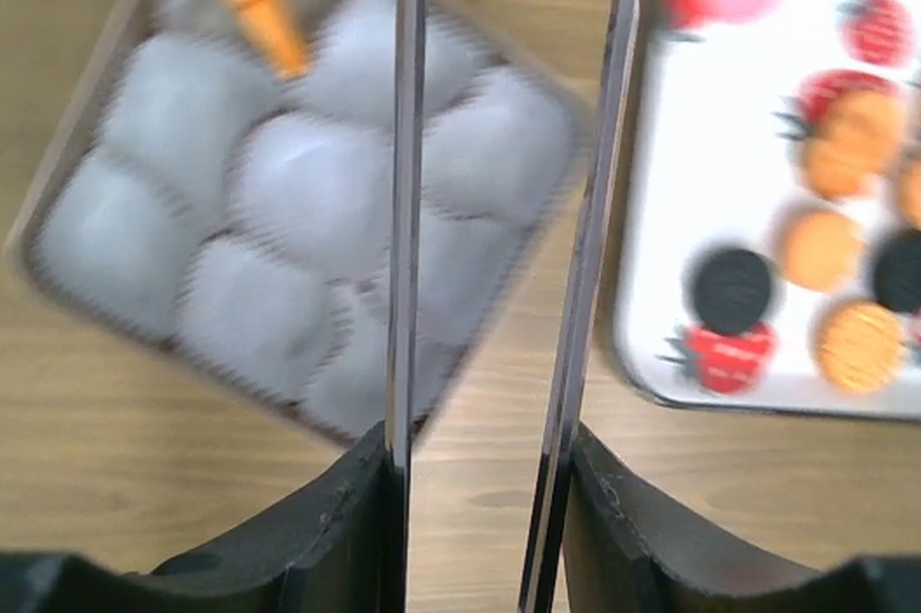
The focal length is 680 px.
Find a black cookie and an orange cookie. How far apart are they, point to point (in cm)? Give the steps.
Black cookie: pixel (733, 286), depth ≈ 35.0 cm
Orange cookie: pixel (860, 349), depth ≈ 36.6 cm
Gap across the image ≈ 8.2 cm
Depth gap = 36.6 - 35.0 = 1.6 cm
Distance = sqrt(gap across the image^2 + depth gap^2) = sqrt(8.2^2 + 1.6^2) = 8.4 cm
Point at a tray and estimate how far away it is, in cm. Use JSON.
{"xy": [718, 131], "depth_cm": 34.4}
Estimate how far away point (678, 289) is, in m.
0.358
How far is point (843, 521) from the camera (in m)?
0.406
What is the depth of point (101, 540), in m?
0.348
